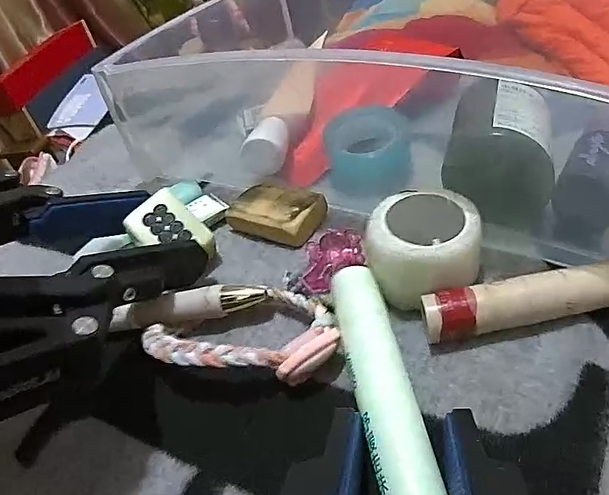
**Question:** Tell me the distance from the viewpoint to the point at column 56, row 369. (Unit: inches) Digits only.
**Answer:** 4.2

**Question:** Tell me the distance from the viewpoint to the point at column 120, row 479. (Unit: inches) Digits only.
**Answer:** 5.3

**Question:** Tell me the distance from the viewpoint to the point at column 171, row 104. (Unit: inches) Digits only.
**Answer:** 8.5

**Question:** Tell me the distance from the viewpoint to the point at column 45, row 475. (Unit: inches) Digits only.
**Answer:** 5.5

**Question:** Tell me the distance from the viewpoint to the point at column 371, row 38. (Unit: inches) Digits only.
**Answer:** 11.8

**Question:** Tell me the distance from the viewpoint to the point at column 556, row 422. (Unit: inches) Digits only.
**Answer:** 4.4

